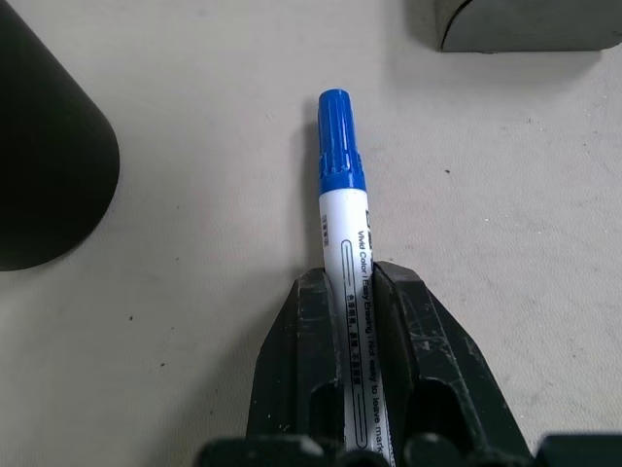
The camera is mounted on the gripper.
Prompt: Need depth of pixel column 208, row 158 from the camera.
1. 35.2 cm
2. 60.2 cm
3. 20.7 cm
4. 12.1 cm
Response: 4

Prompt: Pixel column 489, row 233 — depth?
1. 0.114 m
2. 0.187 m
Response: 1

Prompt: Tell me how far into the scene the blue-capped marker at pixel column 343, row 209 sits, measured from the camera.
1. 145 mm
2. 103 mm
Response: 2

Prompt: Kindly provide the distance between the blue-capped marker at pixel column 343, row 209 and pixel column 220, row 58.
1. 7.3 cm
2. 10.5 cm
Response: 1

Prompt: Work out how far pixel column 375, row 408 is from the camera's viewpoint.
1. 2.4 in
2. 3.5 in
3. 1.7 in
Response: 2

